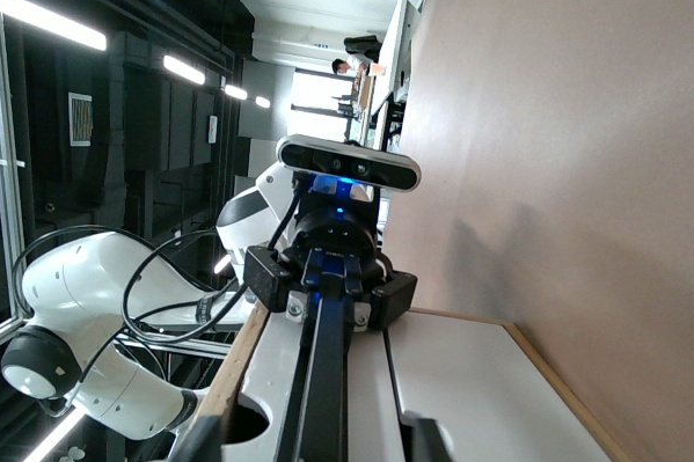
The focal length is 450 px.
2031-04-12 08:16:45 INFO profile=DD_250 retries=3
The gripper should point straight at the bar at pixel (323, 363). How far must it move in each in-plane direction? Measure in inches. right: 0.0, up: 0.7
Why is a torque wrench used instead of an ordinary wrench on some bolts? It lets you tighten a bolt to a set torque, so it is neither too loose nor too tight.
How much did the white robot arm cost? I can't tell what the arm cost from a photo.
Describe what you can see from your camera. The view is turned on its side and shows a white robot arm with black cables, with a camera bar and a black gripper in the middle. Below them are white panels with wooden edges, and a plain pinkish-tan surface fills the right side. In the background a person sits near a bright window, and strip lights hang from a dark ceiling.
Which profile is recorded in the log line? DD_250
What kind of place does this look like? It looks like an indoor workspace or lab with a dark ceiling and bright strip lights.
